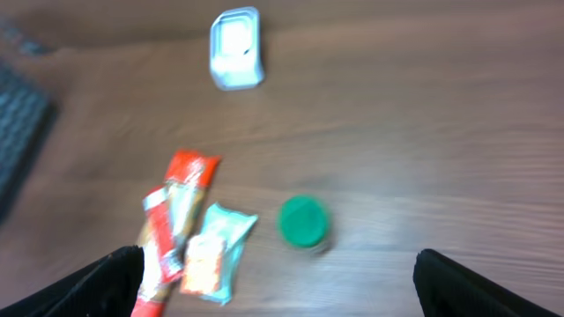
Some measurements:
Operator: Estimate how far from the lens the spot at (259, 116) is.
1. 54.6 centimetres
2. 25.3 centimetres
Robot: 1.
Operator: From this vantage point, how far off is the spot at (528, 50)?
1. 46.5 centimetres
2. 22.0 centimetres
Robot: 1.
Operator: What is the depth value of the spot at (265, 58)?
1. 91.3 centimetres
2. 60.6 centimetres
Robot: 2.
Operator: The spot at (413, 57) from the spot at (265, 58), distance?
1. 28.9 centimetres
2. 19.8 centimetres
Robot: 1.
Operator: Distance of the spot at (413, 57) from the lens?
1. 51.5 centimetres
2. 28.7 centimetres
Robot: 1.
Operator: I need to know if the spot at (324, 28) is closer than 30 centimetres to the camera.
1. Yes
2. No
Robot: 2.
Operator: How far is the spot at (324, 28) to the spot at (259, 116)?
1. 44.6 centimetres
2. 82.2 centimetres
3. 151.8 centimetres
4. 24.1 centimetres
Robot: 4.
